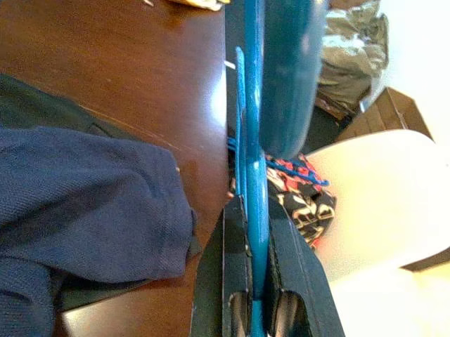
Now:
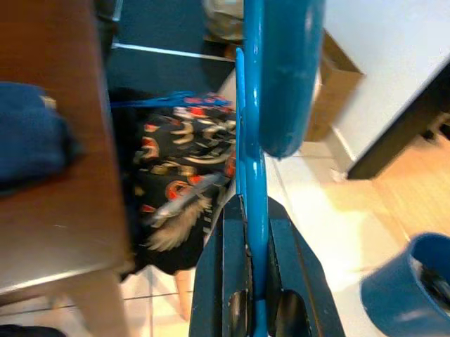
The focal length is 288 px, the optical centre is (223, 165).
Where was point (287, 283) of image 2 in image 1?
on the gripper
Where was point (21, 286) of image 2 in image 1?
out of view
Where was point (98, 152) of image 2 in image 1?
hidden
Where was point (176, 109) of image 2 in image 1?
[270, 171]
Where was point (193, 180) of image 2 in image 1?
hidden
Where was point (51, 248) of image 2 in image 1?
out of view
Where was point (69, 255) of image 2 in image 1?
out of view
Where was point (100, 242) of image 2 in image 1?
out of view
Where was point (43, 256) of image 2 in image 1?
out of view
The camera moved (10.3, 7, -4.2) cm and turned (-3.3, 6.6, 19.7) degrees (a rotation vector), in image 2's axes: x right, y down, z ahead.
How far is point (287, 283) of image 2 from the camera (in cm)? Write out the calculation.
Match in image 1: it moves with the camera, so can't triangulate
Estimated depth ≈ 6.6 cm
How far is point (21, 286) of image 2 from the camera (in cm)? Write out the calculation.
Match in image 1: out of view, so can't triangulate
Estimated depth ≈ 18.4 cm
